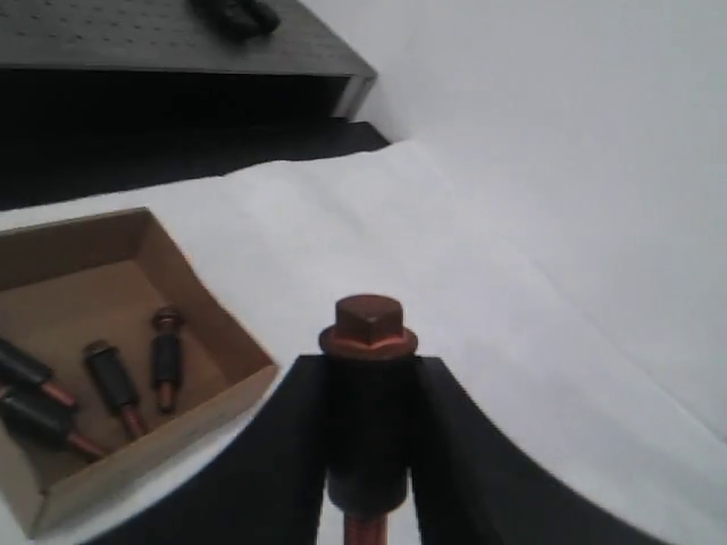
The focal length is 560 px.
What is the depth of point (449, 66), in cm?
74.6
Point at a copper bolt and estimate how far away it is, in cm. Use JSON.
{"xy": [369, 332], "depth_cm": 10.5}
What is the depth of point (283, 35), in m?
0.653
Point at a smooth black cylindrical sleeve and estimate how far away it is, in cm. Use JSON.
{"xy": [115, 385], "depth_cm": 32.0}
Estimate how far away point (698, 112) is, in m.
0.599
